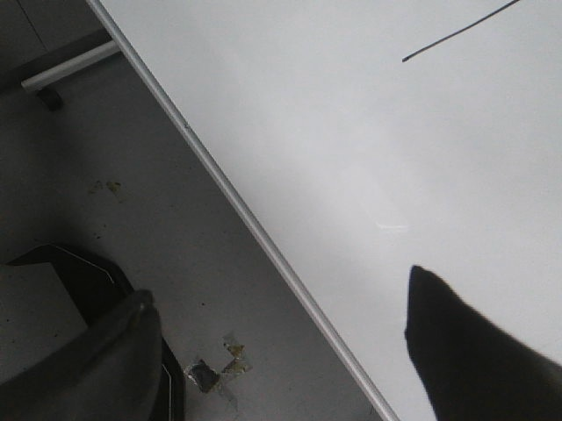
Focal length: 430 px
In this picture, how far from the camera is the grey stained floor at column 132, row 202 in mm? Tell me briefly. Answer: Somewhere near 963 millimetres.
Depth to the point at column 155, row 93, please. Measure in mm. Tell me briefly. Answer: The depth is 467 millimetres.
i need the depth for the point at column 369, row 323
Measure in mm. Tell me briefly. Answer: Depth: 383 millimetres.
What is the depth value of the point at column 346, row 303 in mm? Tell me briefly. Answer: Somewhere near 393 millimetres.
